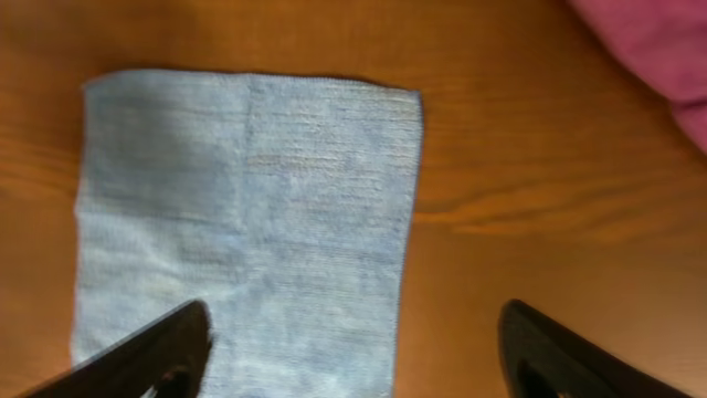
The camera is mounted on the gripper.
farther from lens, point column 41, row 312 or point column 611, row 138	point column 41, row 312
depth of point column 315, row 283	32.1cm
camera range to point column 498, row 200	30.7cm
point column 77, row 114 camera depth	33.1cm
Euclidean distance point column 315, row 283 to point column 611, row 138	28.2cm
